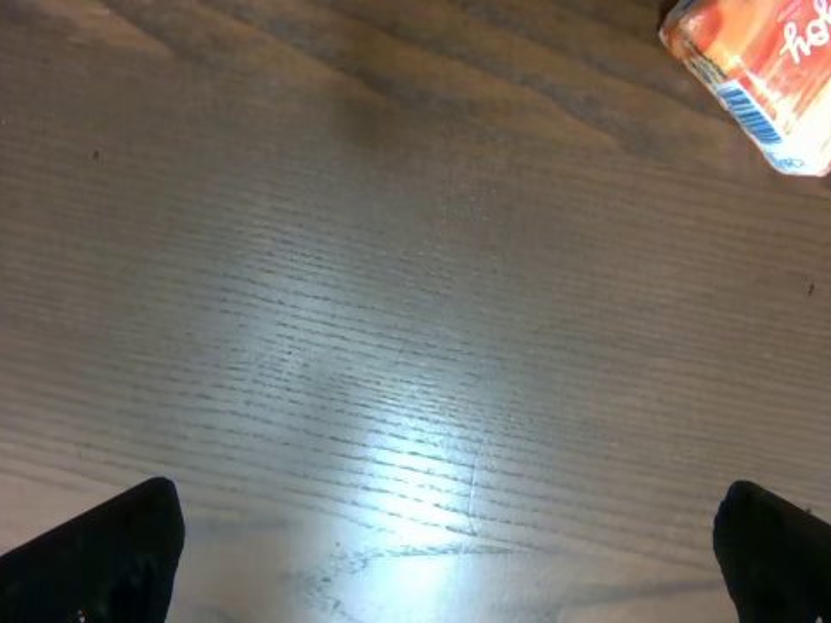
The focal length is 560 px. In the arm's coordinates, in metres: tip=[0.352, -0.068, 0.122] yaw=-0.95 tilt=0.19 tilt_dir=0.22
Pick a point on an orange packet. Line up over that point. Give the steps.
Orange packet: pixel (809, 66)
Spot straight below the gripper: (417, 302)
Gap right in the picture ~ 0.123 m
Gap up in the picture ~ 0.086 m
Picture right, in the arm's axes = (cos(yaw), sin(yaw)) = (cos(-0.95), sin(-0.95)) = (0.582, -0.813)
Picture up, in the arm's axes = (-sin(yaw), cos(yaw)) = (0.813, 0.582)
Move = gap right * picture right + gap up * picture up = 0.123 * (0.582, -0.813) + 0.086 * (0.813, 0.582) = (0.142, -0.050) m
New position = tip + move = (0.352, -0.068) + (0.142, -0.050) = (0.494, -0.118) m
Distance to move = sqrt(0.142**2 + (-0.050)**2) = 0.151 m
Lined up to begin with (within 0.02 m)? 0.151 >= 0.02, so no
